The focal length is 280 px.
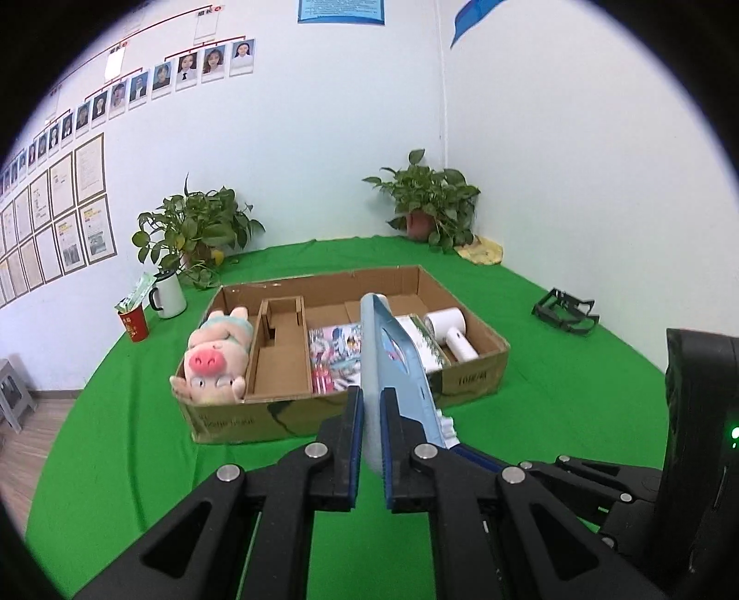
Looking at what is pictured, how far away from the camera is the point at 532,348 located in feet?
1.399

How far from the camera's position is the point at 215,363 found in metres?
0.255

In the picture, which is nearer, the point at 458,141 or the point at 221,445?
the point at 221,445

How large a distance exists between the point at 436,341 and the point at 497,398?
0.121m

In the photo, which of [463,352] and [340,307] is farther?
[340,307]

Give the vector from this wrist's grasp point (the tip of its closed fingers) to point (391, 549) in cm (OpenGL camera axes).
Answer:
(1.8, -16.1, -4.5)

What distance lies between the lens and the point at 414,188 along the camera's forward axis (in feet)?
2.971

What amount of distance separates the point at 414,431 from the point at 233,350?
0.256m

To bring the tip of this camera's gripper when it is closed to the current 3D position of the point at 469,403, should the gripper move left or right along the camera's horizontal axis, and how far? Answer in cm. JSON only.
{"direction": "right", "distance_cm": 12.5}

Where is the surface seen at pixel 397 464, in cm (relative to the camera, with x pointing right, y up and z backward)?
(0.8, -4.3, -7.3)

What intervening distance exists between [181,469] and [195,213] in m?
0.805

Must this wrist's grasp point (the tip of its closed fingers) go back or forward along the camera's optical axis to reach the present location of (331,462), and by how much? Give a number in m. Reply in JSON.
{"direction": "back", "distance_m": 0.056}

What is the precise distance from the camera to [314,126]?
0.869m

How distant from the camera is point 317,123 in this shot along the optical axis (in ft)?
2.836

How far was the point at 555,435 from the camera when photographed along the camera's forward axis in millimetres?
266

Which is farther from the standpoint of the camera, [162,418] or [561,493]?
[162,418]

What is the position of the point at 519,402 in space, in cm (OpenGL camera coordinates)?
(19.5, -11.4, -32.1)

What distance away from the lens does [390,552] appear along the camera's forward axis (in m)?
0.173

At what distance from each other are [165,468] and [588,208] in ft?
2.862

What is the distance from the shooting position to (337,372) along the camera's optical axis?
333 millimetres

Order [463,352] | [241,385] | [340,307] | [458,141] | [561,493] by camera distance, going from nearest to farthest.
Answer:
1. [561,493]
2. [241,385]
3. [463,352]
4. [340,307]
5. [458,141]

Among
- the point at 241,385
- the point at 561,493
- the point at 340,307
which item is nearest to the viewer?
the point at 561,493

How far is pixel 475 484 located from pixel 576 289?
27.16 inches

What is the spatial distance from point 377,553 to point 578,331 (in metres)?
0.521

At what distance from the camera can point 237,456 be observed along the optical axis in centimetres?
25.5

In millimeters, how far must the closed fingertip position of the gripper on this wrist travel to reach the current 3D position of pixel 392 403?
25

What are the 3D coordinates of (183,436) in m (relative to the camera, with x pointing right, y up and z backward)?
(-0.229, -0.148, -0.266)
